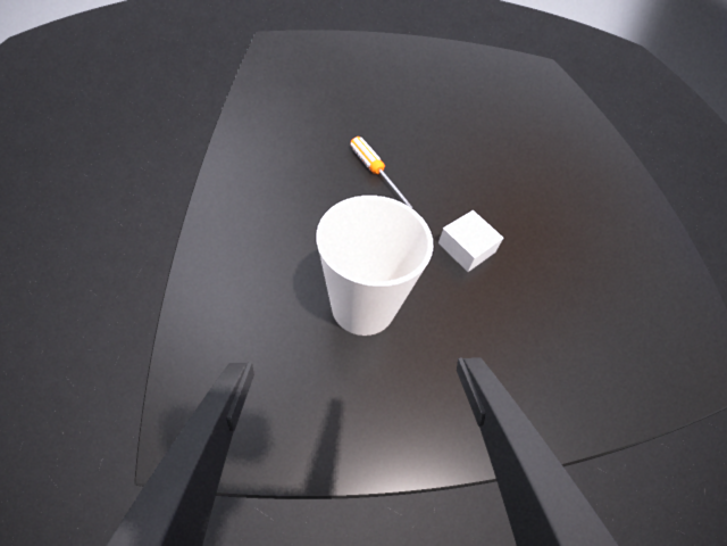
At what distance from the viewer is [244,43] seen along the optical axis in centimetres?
217.9

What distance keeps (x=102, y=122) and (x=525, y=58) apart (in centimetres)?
197.1

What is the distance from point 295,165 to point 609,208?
425 millimetres

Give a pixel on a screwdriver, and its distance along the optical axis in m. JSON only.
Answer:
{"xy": [373, 162], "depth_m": 0.432}

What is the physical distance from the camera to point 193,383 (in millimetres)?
283

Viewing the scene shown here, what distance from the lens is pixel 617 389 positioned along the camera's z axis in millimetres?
308

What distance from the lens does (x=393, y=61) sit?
63.8 cm

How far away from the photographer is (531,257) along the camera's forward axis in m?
0.392

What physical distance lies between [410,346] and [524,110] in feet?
1.601

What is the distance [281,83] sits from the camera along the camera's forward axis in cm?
55.9

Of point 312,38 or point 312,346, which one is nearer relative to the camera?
point 312,346

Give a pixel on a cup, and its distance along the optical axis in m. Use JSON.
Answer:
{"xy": [372, 254], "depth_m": 0.325}

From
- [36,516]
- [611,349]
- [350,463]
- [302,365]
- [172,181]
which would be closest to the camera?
[350,463]

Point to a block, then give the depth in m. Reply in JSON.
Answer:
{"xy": [469, 240], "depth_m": 0.365}

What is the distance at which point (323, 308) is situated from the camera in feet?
1.100

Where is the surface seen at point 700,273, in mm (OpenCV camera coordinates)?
(490, 1, 412)

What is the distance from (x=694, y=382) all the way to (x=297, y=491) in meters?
0.432

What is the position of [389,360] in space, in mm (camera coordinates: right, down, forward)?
(21, 72, 313)

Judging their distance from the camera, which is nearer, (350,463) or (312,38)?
(350,463)

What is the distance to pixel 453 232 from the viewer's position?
36.9cm
